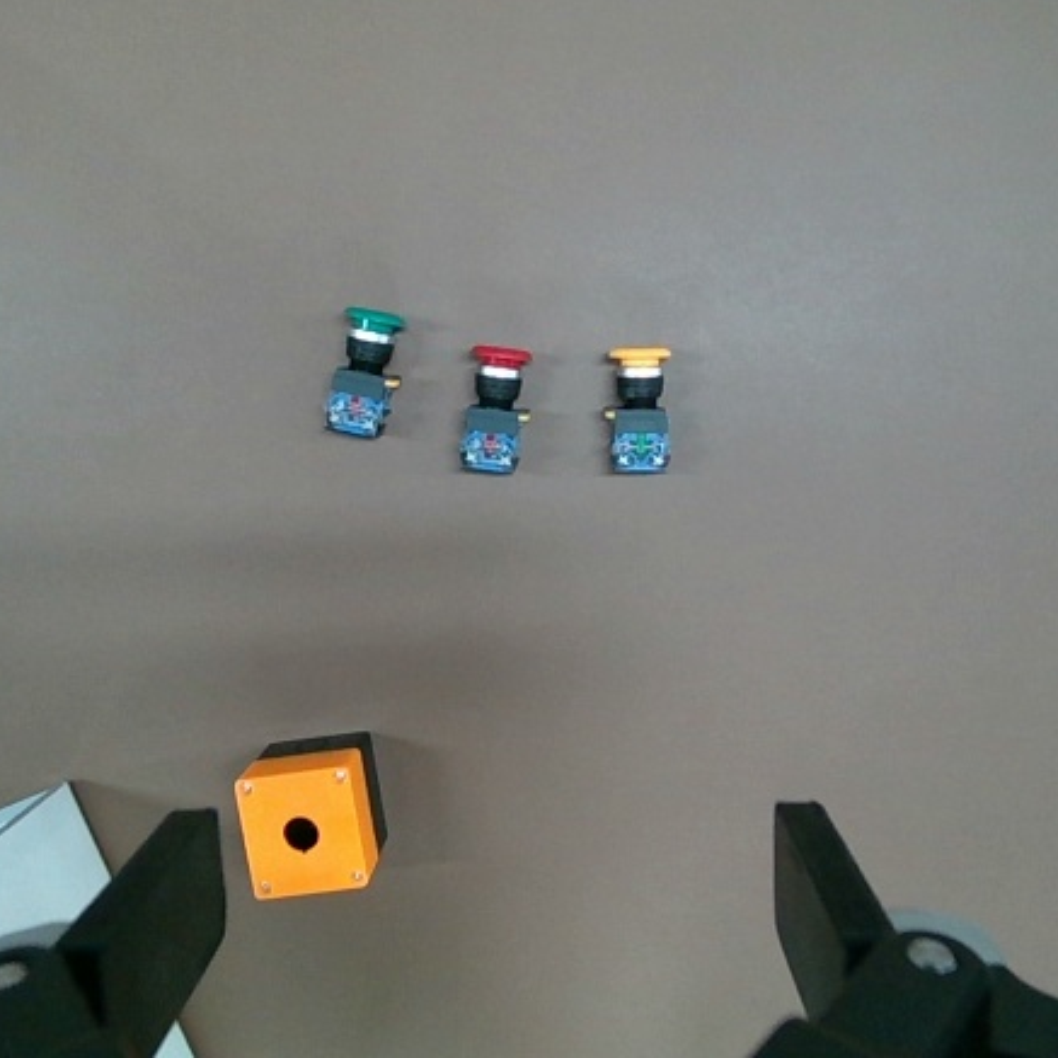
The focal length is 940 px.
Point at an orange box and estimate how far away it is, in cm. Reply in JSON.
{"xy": [308, 802], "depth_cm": 57.0}
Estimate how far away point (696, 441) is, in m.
0.604
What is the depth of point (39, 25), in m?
0.587
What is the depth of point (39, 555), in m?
0.620
